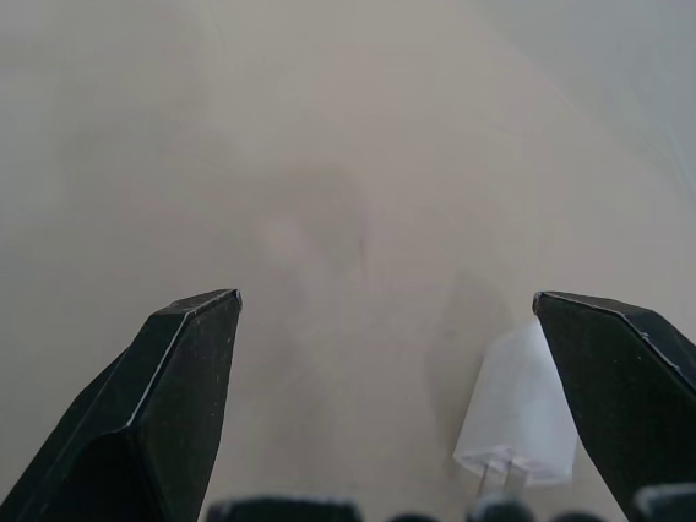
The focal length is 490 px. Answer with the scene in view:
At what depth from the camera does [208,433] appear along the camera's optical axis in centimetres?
8.2

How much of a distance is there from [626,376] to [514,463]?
78 millimetres

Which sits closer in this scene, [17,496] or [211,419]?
[17,496]

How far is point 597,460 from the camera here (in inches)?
3.12

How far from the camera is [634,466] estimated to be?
0.071 metres

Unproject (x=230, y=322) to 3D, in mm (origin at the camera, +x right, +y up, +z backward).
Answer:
(-24, -13, -100)

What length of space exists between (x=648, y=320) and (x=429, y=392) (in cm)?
9.3

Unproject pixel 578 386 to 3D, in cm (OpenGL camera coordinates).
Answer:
(4.1, -2.2, -8.6)

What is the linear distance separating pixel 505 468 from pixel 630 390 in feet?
0.268

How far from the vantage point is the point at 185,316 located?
0.249 ft

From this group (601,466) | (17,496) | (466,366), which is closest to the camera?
(17,496)

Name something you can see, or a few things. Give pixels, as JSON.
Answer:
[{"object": "white charger", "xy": [517, 416]}]

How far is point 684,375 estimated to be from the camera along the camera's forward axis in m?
0.063

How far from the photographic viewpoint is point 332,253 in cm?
17.2

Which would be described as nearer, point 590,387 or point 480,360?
point 590,387

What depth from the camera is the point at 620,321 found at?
7.3 cm

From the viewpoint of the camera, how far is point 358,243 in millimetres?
178
